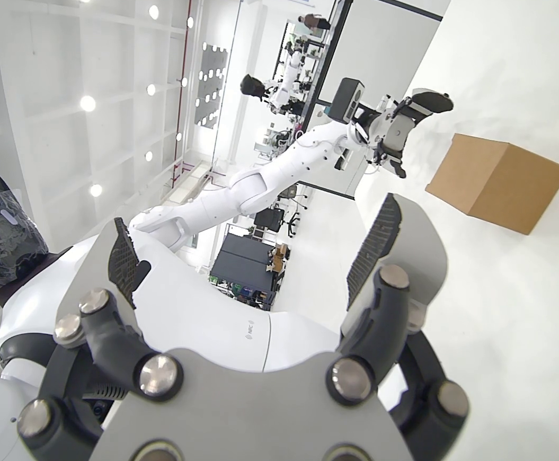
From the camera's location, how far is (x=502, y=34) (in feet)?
1.22

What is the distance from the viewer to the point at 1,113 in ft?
8.17

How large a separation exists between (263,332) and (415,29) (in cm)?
103.1

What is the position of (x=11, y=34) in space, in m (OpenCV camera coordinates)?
(-3.074, -2.228, 2.216)

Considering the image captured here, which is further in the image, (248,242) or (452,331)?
(248,242)

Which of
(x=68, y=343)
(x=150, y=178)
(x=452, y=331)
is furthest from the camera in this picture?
(x=150, y=178)

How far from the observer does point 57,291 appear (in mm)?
362

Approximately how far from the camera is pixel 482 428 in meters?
0.28

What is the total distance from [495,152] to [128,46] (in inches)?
218.58

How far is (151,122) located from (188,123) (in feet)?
3.60

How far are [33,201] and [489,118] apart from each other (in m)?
4.84

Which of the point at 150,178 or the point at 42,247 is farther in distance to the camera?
the point at 150,178

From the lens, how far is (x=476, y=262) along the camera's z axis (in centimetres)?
35.2

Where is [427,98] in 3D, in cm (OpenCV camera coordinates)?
(21.4, -19.0, 35.6)

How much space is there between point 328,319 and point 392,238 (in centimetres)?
277.4

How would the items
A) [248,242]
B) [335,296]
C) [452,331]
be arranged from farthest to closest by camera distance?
1. [248,242]
2. [335,296]
3. [452,331]

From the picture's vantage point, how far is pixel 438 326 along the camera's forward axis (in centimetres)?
38.8

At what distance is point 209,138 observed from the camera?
6.13 meters

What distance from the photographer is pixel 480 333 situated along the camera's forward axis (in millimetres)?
321

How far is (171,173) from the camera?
20.503 ft

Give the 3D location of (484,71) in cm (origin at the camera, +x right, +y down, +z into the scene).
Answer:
(34.8, -26.6, 40.5)

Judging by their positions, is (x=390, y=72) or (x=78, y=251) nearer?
(x=78, y=251)
